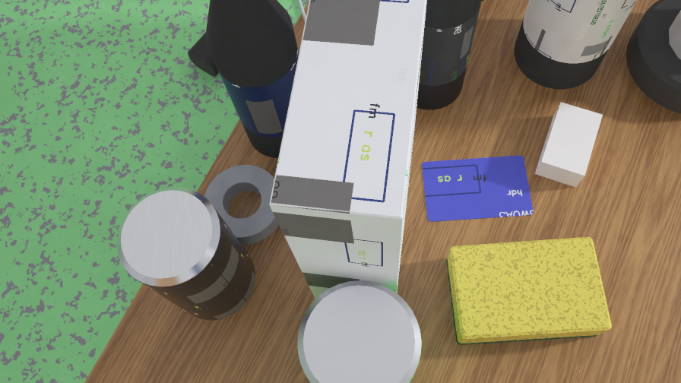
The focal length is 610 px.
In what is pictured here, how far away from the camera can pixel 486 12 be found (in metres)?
0.57

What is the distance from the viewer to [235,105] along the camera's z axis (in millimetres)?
467

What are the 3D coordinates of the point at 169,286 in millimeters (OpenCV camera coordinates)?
(-105, 58, 371)

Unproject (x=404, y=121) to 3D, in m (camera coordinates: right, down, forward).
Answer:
(0.030, -0.033, 0.285)

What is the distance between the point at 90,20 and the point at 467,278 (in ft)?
1.45

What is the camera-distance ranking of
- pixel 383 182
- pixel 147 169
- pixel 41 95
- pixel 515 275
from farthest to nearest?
pixel 41 95
pixel 147 169
pixel 515 275
pixel 383 182

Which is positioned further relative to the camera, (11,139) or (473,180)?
(11,139)

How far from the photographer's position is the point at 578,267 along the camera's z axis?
0.44 meters

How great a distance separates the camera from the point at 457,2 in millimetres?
409

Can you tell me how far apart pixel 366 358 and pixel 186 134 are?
11.32 inches

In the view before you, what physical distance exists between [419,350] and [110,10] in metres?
0.46

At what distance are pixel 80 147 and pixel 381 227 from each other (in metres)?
0.37

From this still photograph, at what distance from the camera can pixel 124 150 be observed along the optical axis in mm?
544

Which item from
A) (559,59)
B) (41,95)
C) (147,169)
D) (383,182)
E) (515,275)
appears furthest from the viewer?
(41,95)

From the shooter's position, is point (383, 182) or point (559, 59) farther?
point (559, 59)

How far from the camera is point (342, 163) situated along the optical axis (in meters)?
0.28

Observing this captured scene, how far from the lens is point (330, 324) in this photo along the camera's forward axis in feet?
1.19

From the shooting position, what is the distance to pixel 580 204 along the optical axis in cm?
49.5

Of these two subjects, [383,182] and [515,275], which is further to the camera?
[515,275]

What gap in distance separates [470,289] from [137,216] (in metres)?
0.24

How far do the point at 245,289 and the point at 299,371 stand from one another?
0.07m

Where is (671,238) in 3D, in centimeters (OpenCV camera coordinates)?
(26.2, 3.8, 48.0)

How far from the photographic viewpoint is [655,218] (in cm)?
48.7
